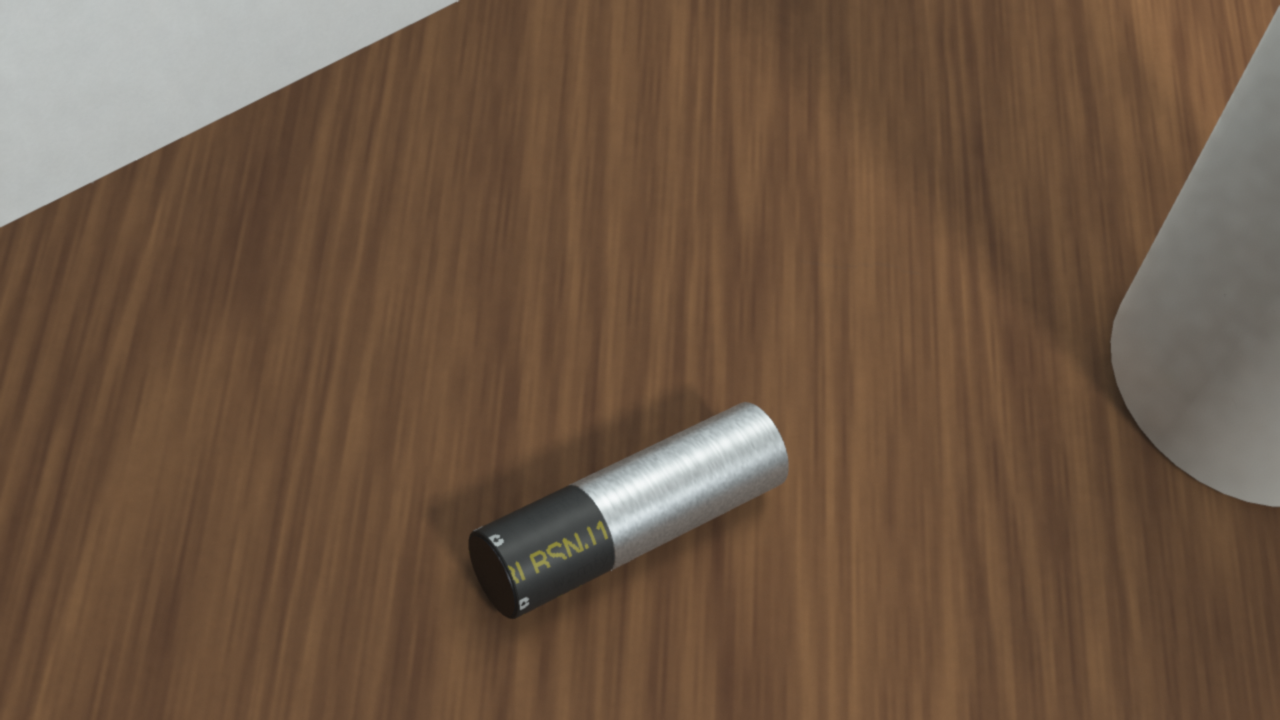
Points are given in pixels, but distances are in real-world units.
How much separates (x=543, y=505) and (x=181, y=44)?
3.66 inches

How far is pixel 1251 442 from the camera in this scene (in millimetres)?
313

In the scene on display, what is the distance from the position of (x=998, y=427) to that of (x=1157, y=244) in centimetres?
4.0

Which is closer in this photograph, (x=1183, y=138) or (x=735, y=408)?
(x=735, y=408)

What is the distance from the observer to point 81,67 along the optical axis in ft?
0.959

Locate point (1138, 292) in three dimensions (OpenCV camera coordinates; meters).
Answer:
(0.084, -0.011, 0.327)

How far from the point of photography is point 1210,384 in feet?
1.016

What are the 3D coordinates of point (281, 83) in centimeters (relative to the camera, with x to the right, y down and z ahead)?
(-6.1, -4.7, 33.3)

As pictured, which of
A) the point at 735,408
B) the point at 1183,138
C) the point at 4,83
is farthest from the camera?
the point at 1183,138

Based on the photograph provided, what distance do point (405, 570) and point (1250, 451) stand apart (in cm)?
13.7

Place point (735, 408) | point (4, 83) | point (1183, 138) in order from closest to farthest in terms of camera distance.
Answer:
1. point (4, 83)
2. point (735, 408)
3. point (1183, 138)

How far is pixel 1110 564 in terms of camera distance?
31.7 cm

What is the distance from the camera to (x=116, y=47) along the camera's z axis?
0.966 feet

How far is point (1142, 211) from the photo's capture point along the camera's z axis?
359mm

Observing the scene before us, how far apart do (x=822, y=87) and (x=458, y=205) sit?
75mm

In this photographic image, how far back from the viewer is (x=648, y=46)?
35.6cm

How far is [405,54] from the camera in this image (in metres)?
0.344

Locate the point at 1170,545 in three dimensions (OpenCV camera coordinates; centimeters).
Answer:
(8.7, 3.1, 32.1)

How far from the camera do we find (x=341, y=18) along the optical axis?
33.1cm

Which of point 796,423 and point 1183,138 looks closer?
point 796,423

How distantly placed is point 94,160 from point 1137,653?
0.184m

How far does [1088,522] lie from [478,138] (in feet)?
0.400
